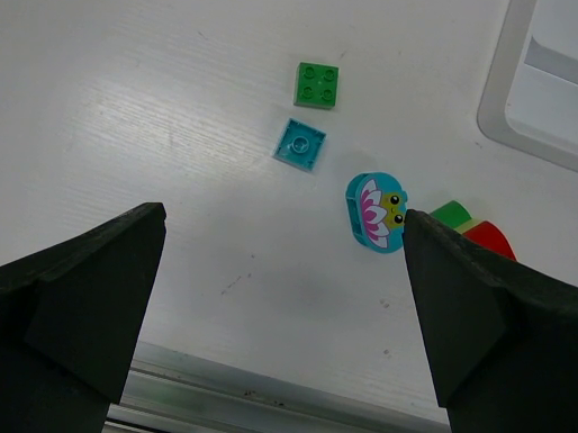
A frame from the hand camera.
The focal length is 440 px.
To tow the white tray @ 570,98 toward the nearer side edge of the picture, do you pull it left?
no
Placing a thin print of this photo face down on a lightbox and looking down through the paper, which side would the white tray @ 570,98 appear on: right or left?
left
